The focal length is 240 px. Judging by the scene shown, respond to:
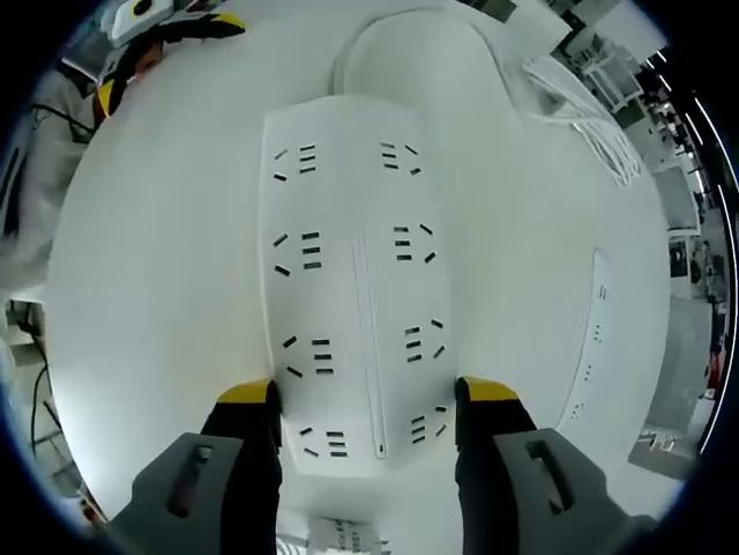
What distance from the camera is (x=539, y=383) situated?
0.471 feet

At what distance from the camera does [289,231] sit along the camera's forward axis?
110 mm

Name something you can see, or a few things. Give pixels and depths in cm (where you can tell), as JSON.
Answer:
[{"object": "white power strip", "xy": [357, 266], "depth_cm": 10.9}, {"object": "white desk", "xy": [149, 290]}, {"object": "long flat white bar", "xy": [594, 335]}]

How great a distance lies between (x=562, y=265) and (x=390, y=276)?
157 mm

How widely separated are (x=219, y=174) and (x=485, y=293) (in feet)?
0.602

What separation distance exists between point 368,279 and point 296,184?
0.059 metres

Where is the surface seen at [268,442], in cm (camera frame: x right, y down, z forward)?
(-3.6, 5.9, 6.8)

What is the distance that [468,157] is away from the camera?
14.7 cm

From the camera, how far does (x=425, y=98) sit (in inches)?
5.79

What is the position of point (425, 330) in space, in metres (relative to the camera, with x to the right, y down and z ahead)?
(0.028, 0.025, 0.114)

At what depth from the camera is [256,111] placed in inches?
5.11

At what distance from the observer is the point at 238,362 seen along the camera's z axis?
0.120 meters

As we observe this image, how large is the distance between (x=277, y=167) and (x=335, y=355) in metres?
0.099

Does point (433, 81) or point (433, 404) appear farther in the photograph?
point (433, 81)

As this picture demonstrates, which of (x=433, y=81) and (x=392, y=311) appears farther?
(x=433, y=81)

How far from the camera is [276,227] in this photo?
0.362 feet

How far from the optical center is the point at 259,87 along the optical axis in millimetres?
132
